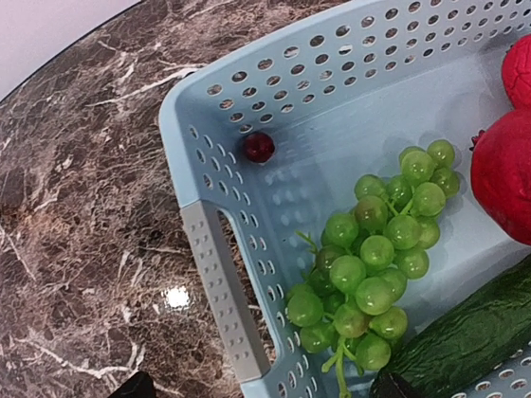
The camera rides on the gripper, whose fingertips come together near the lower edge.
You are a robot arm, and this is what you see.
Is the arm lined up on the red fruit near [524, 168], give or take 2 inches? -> No
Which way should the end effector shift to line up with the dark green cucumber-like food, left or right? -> Right
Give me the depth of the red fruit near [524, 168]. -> 5 inches
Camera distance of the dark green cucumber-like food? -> 5 inches
